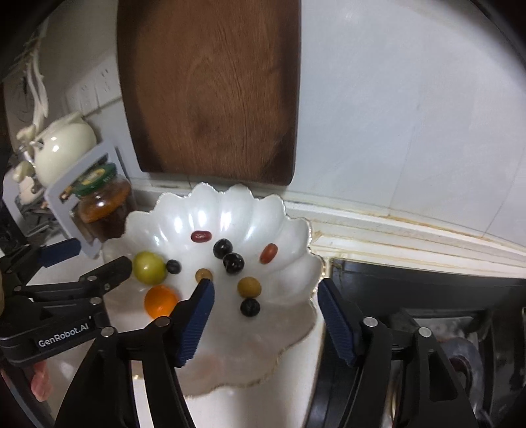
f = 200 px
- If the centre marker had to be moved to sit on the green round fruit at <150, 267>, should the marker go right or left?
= left
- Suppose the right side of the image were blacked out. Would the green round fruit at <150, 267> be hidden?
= no
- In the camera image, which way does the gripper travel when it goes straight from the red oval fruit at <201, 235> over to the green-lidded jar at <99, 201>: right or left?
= left
